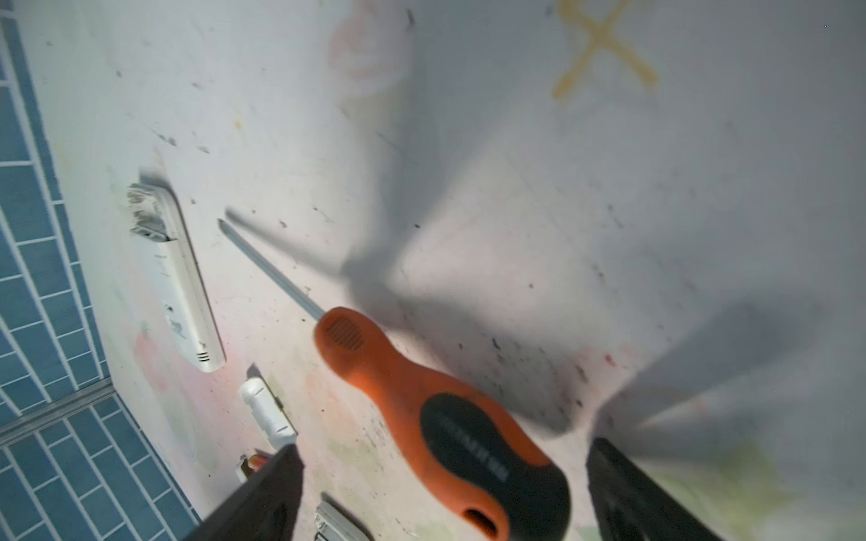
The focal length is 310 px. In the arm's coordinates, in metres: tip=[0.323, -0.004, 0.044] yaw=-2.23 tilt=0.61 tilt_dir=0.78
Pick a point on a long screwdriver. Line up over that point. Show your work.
Long screwdriver: at (421, 408)
Going straight down, the gripper lands at: (437, 458)
Error right in the image ≈ -0.008 m
Error up in the image ≈ 0.012 m
Image right, in the arm's axes = (cos(yaw), sin(yaw)) = (cos(-2.23), sin(-2.23)) = (-0.612, -0.790)
Image up, in the arm's axes = (-sin(yaw), cos(yaw)) = (0.790, -0.612)
Move = error right * image right + error up * image up = -0.008 * (-0.612, -0.790) + 0.012 * (0.790, -0.612) = (0.014, -0.001) m
New position = tip + move = (0.323, -0.004) + (0.014, -0.001) = (0.337, -0.005) m
Distance to move = sqrt(0.014^2 + (-0.001)^2) = 0.014 m
Already lined up (within 0.02 m)? 0.014 < 0.02, so yes
